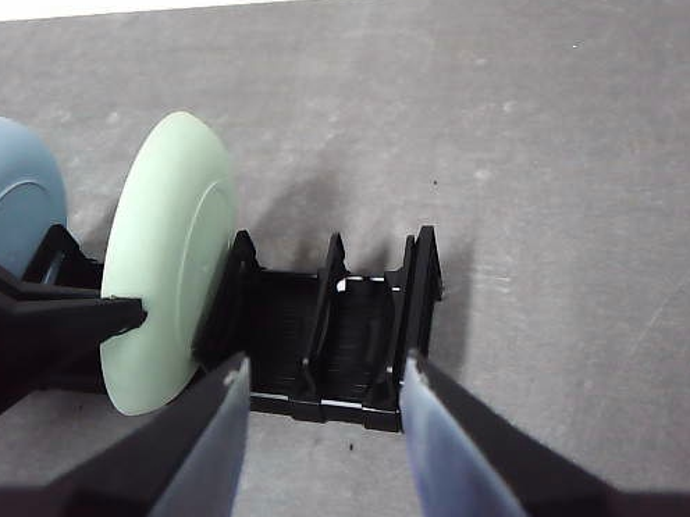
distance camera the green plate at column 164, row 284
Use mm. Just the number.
331
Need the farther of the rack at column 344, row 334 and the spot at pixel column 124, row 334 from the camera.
rack at column 344, row 334
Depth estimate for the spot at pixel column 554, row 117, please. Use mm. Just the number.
564
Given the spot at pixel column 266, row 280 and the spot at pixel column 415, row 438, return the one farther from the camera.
spot at pixel column 266, row 280
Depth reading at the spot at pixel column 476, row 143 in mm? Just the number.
566
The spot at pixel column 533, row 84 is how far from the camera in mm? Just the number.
594
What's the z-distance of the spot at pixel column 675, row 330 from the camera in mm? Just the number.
432
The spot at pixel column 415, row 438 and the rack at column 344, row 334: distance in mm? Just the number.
355
